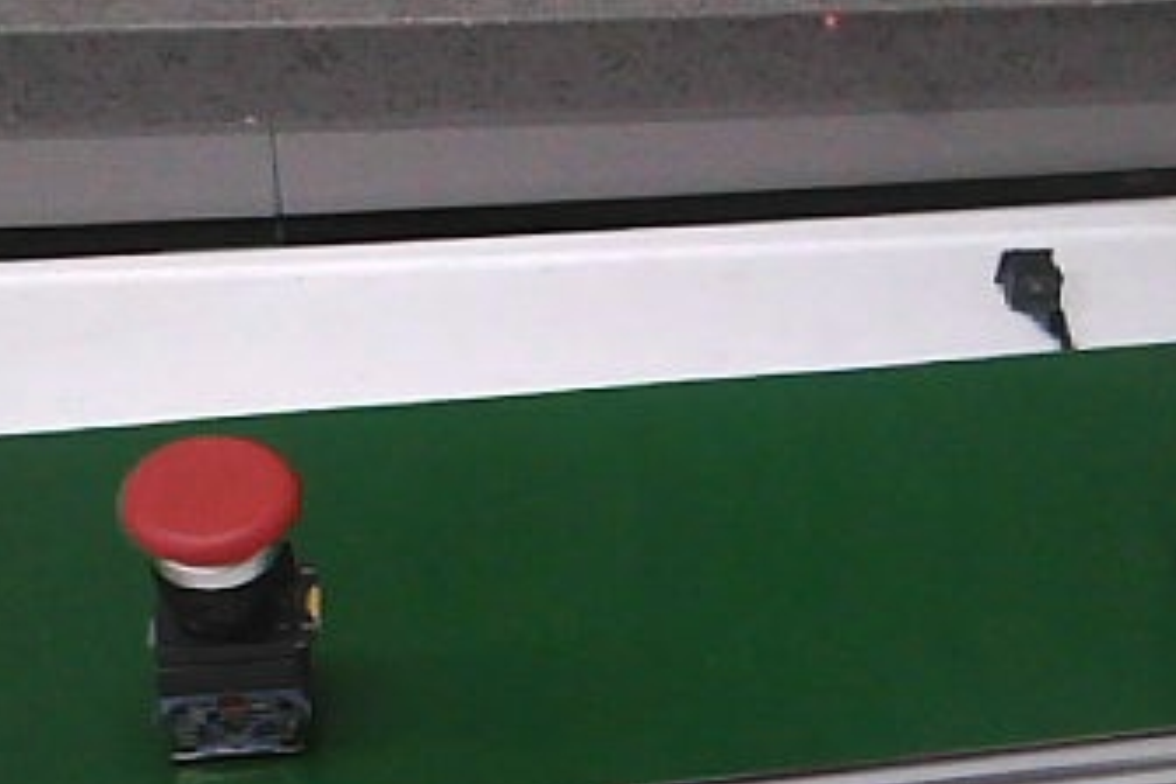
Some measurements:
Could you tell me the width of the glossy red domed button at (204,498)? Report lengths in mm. 37
